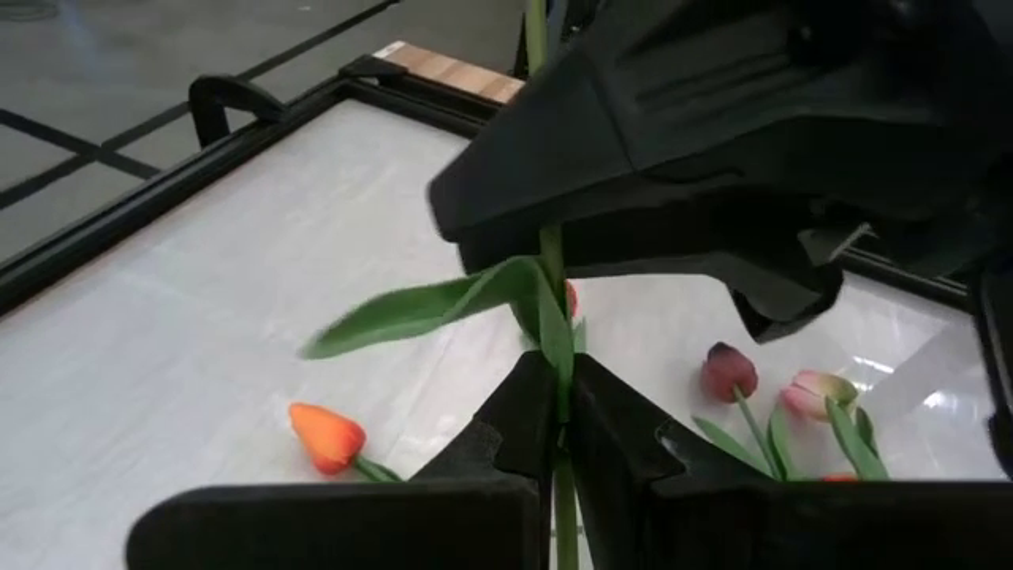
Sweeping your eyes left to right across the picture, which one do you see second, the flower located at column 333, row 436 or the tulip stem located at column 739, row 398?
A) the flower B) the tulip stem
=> B
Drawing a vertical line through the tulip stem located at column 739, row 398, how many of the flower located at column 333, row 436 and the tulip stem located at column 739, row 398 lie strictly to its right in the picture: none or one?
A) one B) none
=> B
